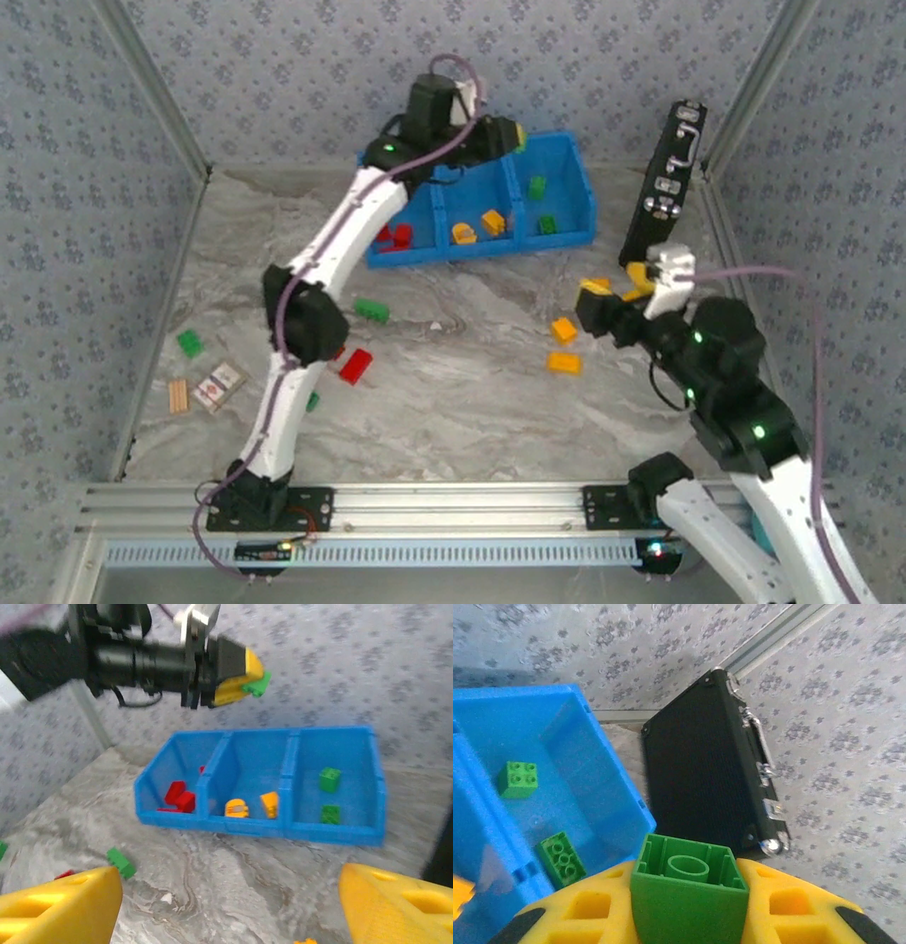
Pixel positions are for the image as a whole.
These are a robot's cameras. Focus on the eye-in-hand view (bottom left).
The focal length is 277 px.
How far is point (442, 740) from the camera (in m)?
0.563
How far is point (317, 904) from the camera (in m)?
0.411
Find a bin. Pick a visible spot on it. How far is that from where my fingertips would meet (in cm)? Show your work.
Where the fingertips would meet: at (230, 878), depth ≈ 9.3 cm
Bin: at (248, 824), depth ≈ 49.5 cm
Forward = object depth - fingertip depth = 49.5 - 9.3 = 40.2 cm
Right of the fingertips ≈ 3.7 cm
Down from the fingertips ≈ 5.4 cm
Straight-line distance = sqrt(forward^2 + right^2 + down^2) = sqrt(40.2^2 + 3.7^2 + 5.4^2) = 40.7 cm
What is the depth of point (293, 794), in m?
0.483
